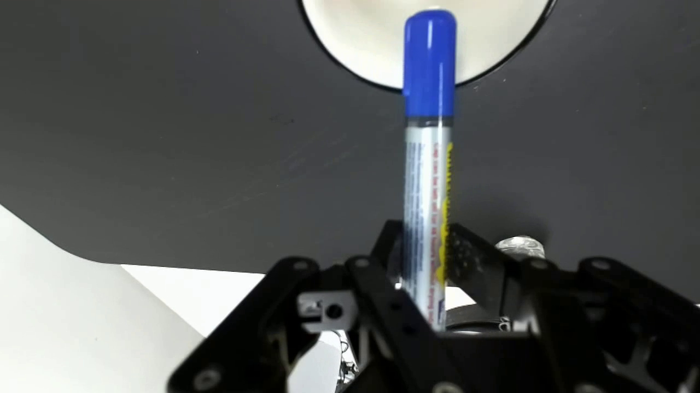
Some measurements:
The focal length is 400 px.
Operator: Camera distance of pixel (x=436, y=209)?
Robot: Roughly 151 mm.
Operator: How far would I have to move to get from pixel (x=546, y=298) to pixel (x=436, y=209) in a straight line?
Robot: Roughly 58 mm.
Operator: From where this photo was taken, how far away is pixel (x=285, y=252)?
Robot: Roughly 502 mm.
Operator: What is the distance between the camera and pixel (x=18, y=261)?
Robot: Roughly 547 mm.
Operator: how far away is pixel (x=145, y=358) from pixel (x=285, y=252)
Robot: Roughly 420 mm.
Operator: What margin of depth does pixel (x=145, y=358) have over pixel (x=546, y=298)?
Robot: Roughly 618 mm.
